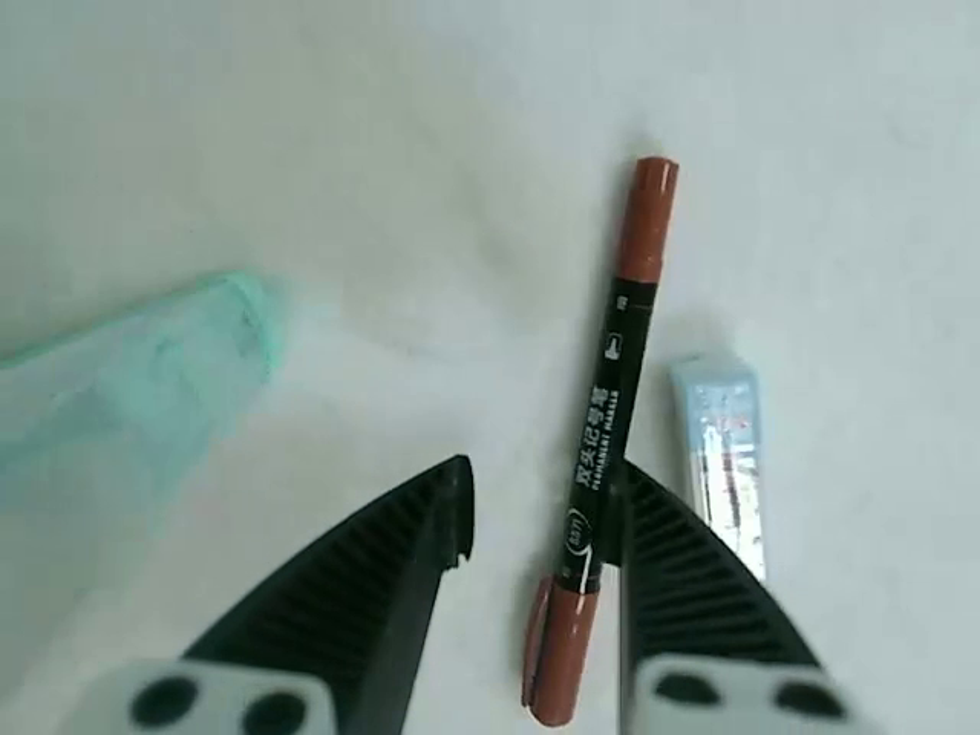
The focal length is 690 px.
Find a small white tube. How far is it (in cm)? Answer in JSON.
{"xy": [718, 461], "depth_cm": 15.7}
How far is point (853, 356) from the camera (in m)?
0.15
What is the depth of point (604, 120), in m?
0.14
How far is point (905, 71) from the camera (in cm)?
13.5
